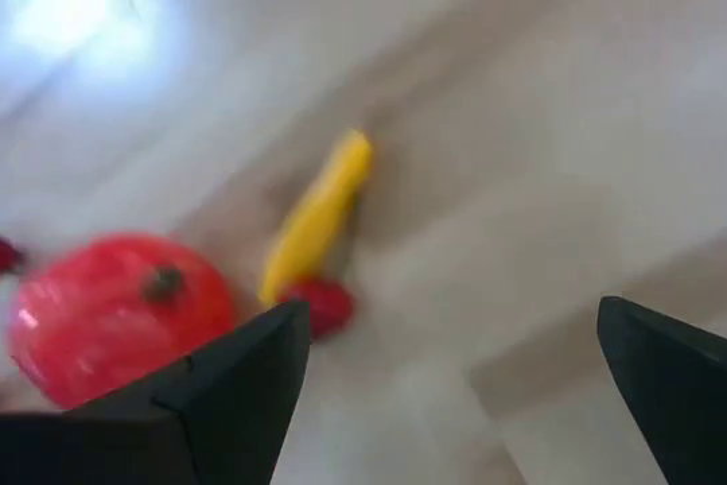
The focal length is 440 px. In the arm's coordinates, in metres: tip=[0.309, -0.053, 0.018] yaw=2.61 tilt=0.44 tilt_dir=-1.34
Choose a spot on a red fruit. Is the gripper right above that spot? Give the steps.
Red fruit: at (325, 294)
Going straight down, the gripper lands at: (489, 295)
Offset right in the picture ≈ -0.049 m
Offset up in the picture ≈ 0.000 m
Picture right, in the arm's axes = (cos(yaw), sin(yaw)) = (cos(2.61), sin(2.61)) = (-0.862, 0.507)
Picture up, in the arm's axes = (-sin(yaw), cos(yaw)) = (-0.507, -0.862)
Move = offset right × picture right + offset up × picture up = -0.049 × (-0.862, 0.507) + 0.000 × (-0.507, -0.862) = (0.042, -0.025) m
New position = tip + move = (0.309, -0.053) + (0.042, -0.025) = (0.351, -0.078) m
Length of the move = √(0.042² + (-0.025)²) = 0.049 m
Lined up (within 0.02 m)? 0.049 ≥ 0.02, so no
